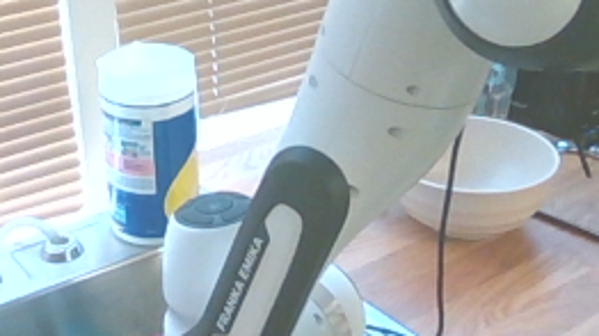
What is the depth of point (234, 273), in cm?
61.0
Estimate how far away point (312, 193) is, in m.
0.563
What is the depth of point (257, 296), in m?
0.602
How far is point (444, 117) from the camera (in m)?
0.558
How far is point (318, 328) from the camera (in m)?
0.681
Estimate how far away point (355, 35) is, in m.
0.545
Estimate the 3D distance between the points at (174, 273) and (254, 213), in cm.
17.8
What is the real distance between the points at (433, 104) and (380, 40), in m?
0.053
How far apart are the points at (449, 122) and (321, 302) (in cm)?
20.0
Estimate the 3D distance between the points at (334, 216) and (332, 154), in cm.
3.8
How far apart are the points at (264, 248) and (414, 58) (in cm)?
15.8
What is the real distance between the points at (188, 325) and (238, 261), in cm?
17.8
